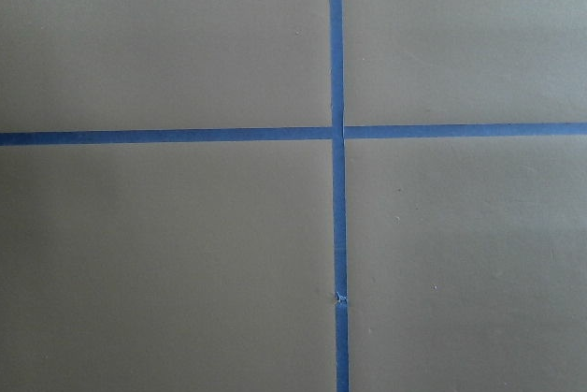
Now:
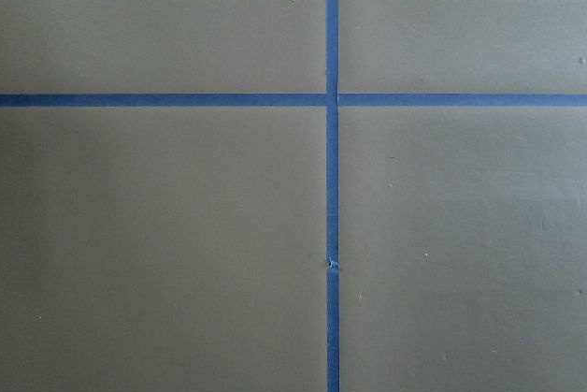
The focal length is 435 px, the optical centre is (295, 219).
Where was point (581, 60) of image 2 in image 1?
out of view
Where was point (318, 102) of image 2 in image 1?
[324, 135]
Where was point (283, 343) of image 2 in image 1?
[292, 379]
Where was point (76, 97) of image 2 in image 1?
[78, 135]
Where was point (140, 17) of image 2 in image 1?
[142, 52]
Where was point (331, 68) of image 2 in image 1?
[336, 101]
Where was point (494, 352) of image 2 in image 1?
[506, 384]
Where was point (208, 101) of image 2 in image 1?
[213, 136]
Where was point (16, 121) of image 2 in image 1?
[18, 159]
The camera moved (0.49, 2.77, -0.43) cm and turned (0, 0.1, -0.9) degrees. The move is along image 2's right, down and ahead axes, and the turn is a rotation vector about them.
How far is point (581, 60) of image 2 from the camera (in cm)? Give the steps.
In image 1: out of view, so can't triangulate
Depth ≈ 35.6 cm
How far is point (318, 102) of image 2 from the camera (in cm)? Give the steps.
In image 1: (324, 135)
Lens distortion: small
With the camera's turn undone = (324, 135) rotated by (0, -0.1, 0.9) degrees = (325, 135)
Disparity in y = 135 − 102 = 33 px
Pixels from centre = 135 − 219 = -84 px
Depth = (focal length × move down − pixels from centre × move ahead) / disparity = (435 × 2.77 − (-84) × (-0.43)) / 33 = (1204.95 − 36.12) / 33 = 1168.83 / 33 = 35.4 cm
